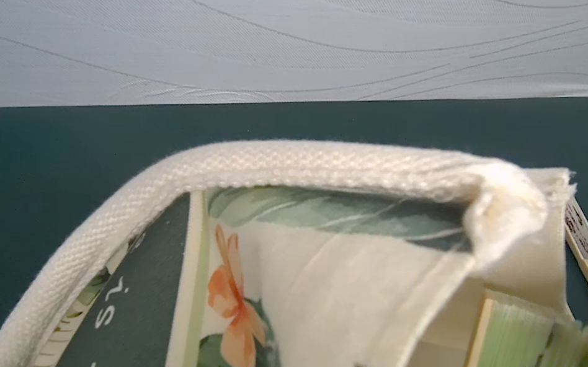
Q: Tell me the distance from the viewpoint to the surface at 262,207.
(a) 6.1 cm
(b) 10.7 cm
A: b
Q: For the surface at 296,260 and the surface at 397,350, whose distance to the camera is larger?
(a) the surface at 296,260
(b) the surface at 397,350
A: a
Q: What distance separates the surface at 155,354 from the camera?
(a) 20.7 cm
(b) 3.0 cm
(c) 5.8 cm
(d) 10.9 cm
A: d
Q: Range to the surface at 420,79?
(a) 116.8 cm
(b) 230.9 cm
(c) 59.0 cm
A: c
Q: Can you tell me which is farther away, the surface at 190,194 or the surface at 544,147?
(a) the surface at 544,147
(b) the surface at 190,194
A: a
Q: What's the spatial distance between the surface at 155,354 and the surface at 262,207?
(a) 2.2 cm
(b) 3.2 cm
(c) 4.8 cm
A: c
